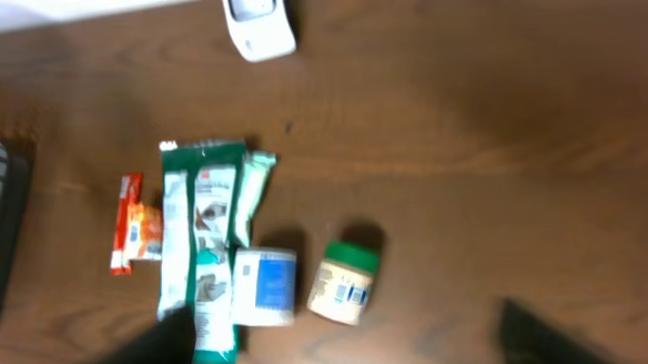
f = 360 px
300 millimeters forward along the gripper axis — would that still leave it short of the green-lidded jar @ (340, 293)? no
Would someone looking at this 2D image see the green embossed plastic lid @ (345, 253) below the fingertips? no
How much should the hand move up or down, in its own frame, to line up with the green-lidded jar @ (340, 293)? 186 millimeters down
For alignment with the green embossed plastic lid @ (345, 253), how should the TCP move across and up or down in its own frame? 4 millimeters to the right / 153 millimeters down
